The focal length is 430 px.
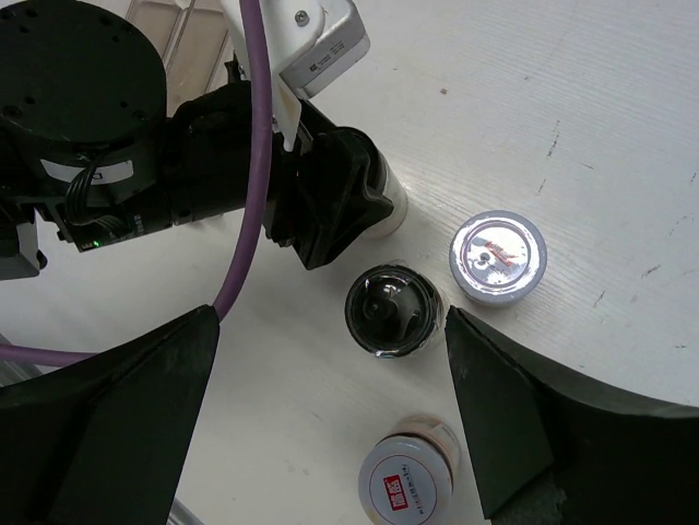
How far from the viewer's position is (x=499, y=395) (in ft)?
0.321

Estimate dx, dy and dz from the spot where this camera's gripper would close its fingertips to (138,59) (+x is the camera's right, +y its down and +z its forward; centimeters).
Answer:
(-6.9, -9.1, 0.2)

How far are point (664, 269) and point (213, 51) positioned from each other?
0.502m

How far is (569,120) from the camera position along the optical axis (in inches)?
14.35

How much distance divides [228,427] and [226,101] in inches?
12.54

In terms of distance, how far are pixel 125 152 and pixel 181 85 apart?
1.310 ft

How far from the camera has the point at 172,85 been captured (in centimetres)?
50.4

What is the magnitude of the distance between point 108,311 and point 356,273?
0.300 metres

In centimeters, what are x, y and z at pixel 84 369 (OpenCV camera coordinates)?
(-5.6, 2.1, 9.0)

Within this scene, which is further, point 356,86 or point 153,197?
point 356,86

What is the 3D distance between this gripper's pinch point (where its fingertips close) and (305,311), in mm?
270

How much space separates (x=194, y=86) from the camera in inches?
19.44

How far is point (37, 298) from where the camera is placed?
1.730 feet

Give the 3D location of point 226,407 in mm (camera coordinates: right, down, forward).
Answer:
(-124, 139, 427)

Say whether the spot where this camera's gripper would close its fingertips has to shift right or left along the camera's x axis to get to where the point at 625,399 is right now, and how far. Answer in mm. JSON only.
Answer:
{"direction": "right", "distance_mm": 54}

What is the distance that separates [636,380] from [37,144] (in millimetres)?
394

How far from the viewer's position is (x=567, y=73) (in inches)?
14.56

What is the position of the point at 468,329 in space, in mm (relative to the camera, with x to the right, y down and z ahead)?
(34, 18, 125)

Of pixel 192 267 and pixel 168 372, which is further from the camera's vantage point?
pixel 192 267

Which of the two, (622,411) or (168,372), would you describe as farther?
(168,372)

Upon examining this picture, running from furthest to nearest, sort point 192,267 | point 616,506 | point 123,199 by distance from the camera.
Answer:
point 192,267, point 123,199, point 616,506

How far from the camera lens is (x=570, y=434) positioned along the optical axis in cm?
6.7

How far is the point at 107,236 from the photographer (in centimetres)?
21.6

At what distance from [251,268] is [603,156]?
337 millimetres

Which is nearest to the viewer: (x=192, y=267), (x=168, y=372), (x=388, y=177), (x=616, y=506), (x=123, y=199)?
(x=616, y=506)

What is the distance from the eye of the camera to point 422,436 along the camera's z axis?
0.979 feet

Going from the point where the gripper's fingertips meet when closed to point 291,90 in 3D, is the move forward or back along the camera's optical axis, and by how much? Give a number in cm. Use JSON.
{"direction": "forward", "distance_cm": 5.3}
